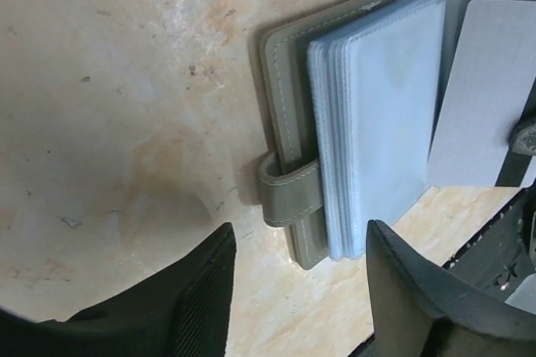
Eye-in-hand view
Does the TCP fall short of the card holder seen at (284, 93) after 0.017 meters along its heading?
A) No
B) Yes
B
Does the TCP fall short of the thin silver credit card seen at (488, 82) after 0.1 meters along its heading?
A) No
B) Yes
A
Lateral offset, tool tip to the card holder seen at (284, 93)?
Left 0.006 meters
Work out how far left or right the thin silver credit card seen at (488, 82) is from the claw.
A) left 0.076 meters
B) right 0.076 meters
B
